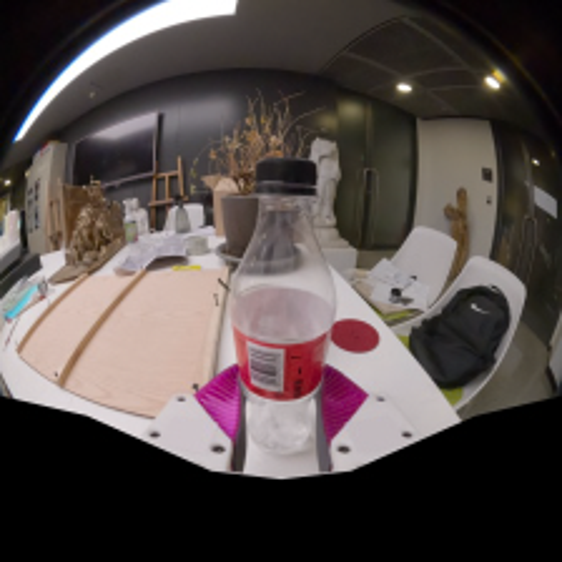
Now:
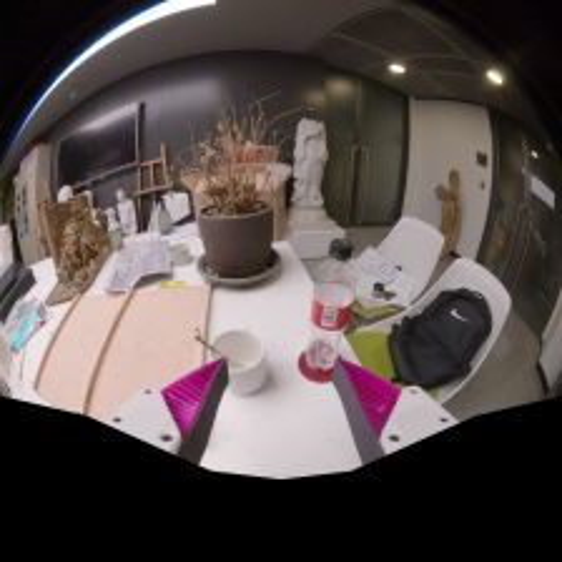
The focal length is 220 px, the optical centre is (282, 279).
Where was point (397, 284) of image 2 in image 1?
[413, 292]
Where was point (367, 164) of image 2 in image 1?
[378, 186]
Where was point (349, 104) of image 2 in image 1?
[360, 127]
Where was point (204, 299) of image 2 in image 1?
[222, 279]
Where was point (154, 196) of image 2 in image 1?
[168, 209]
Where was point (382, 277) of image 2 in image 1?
[398, 286]
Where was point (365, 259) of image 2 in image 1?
[379, 270]
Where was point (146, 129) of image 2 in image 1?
[164, 141]
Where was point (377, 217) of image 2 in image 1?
[388, 239]
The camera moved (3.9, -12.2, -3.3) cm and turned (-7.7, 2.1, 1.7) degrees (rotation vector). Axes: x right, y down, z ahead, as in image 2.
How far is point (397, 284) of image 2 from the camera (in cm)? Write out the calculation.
Same point in image 1: (413, 292)
Lens distortion: too large to triangulate
Estimated depth ≈ 110.0 cm
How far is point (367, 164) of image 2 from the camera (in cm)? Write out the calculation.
Same point in image 1: (378, 186)
Lens distortion: too large to triangulate
Estimated depth ≈ 288.1 cm
